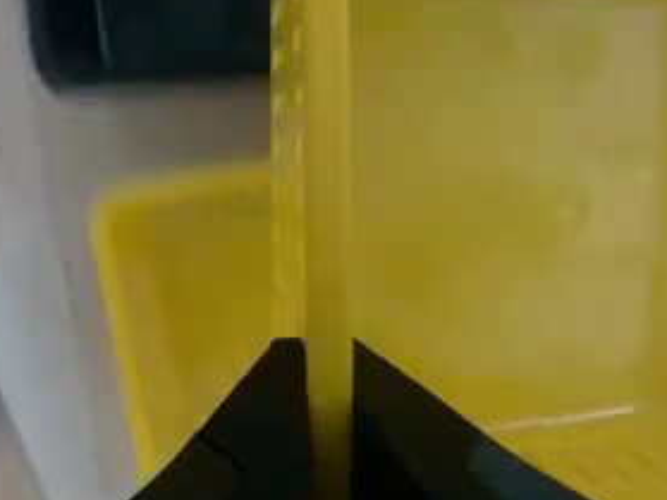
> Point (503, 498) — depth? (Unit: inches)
2.5
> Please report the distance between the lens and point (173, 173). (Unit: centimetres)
39.1
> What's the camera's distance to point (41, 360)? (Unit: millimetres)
374
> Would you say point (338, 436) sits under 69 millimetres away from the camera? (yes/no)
No
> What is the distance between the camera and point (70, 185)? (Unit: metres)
0.376
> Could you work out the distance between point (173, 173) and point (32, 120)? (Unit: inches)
3.0
